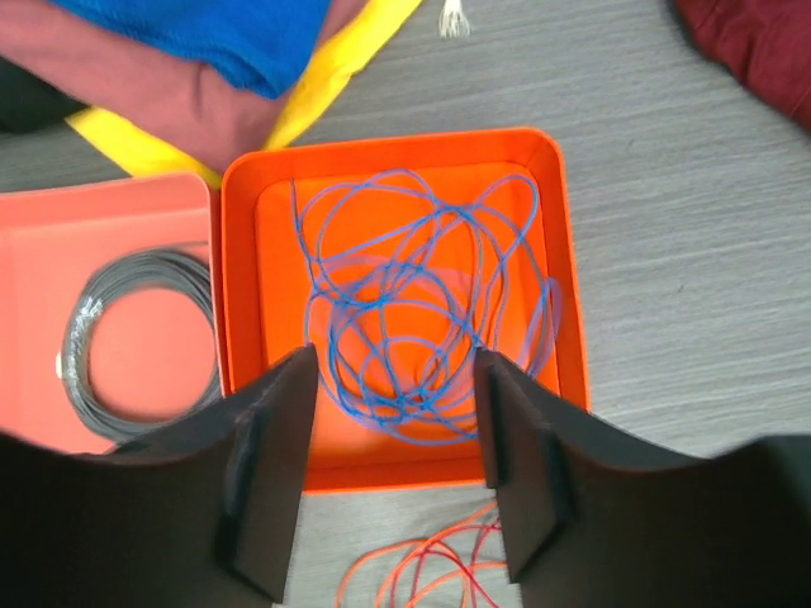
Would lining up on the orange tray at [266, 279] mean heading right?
no
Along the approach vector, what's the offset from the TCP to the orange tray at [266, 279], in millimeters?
130 mm along the approach axis.
